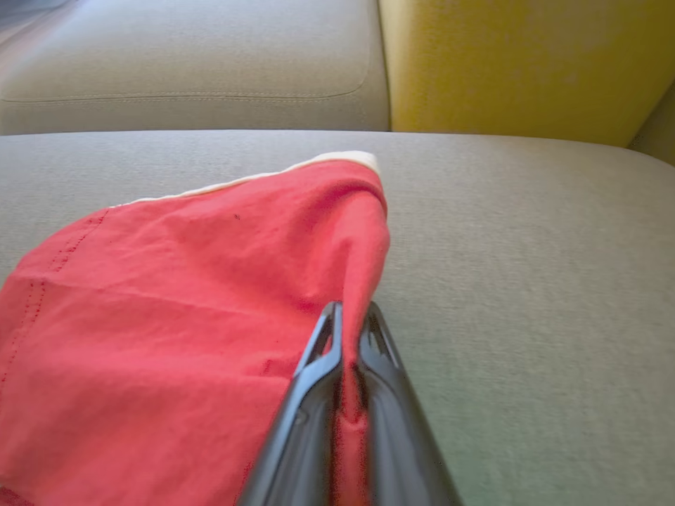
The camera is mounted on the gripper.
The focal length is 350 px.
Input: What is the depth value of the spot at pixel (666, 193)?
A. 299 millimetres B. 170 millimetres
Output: A. 299 millimetres
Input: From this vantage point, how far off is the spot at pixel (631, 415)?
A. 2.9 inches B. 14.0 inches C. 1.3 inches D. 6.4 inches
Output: D. 6.4 inches
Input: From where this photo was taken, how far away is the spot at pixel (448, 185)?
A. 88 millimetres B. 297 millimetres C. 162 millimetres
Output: B. 297 millimetres
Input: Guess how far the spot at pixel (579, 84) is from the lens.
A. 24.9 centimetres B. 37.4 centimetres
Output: B. 37.4 centimetres
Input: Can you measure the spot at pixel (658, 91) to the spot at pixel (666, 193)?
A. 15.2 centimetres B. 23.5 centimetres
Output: A. 15.2 centimetres
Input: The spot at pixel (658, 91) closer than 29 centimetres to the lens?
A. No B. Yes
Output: A. No
